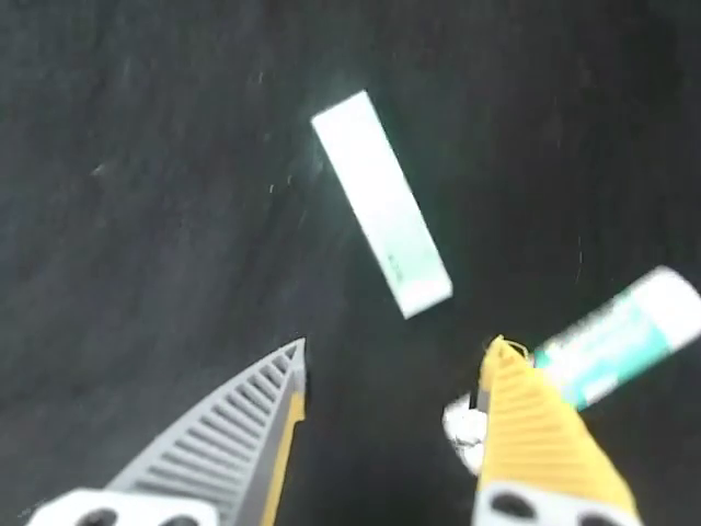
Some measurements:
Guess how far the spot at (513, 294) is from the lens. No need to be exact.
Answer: I'd estimate 0.19 m.
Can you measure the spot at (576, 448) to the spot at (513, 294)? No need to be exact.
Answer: Best guess: 0.10 m.
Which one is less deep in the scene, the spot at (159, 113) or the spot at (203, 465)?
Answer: The spot at (203, 465) is closest.
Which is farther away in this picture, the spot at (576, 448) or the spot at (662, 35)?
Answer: The more distant is the spot at (662, 35).
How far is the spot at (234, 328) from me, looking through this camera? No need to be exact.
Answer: Approximately 0.18 m.
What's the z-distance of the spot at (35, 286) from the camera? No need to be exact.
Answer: Around 0.17 m.
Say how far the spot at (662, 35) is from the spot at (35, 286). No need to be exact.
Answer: Around 0.23 m, point to point.
